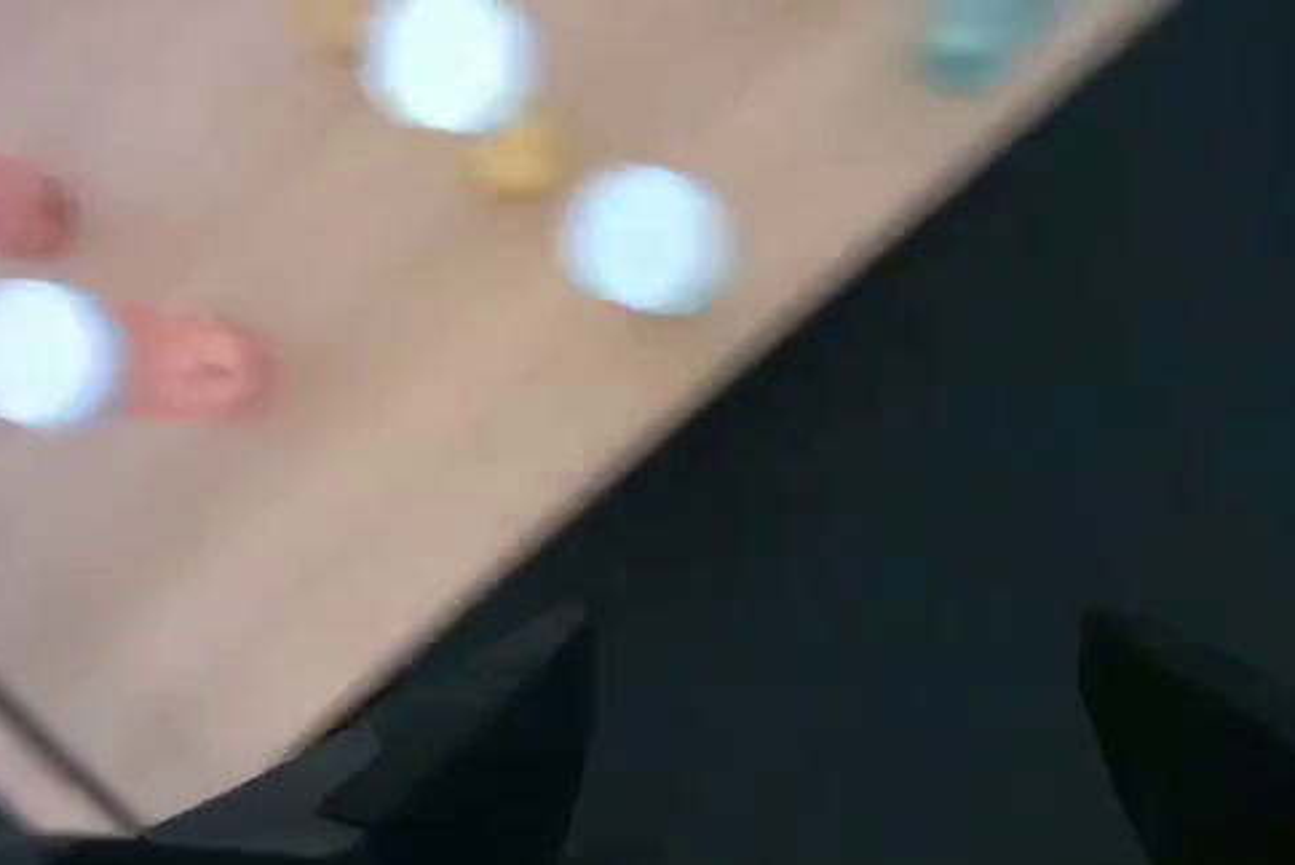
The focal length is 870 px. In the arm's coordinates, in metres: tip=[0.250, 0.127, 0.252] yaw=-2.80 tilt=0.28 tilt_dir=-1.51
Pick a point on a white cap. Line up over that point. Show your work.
White cap: at (33, 352)
Where the gripper would land: (767, 528)
Offset right in the image: about -0.134 m
Offset up in the image: about 0.040 m
Image right, in the arm's axes = (cos(yaw), sin(yaw)) = (cos(-2.80), sin(-2.80)) = (-0.942, -0.335)
Image up, in the arm's axes = (-sin(yaw), cos(yaw)) = (0.335, -0.942)
Move = offset right * image right + offset up * image up = -0.134 * (-0.942, -0.335) + 0.040 * (0.335, -0.942) = (0.140, 0.007) m
Target = tip + move = (0.250, 0.127) + (0.140, 0.007) = (0.390, 0.134) m
Length of the move = sqrt(0.140^2 + 0.007^2) = 0.140 m
Lined up already (within 0.02 m)? 0.140 >= 0.02, so no
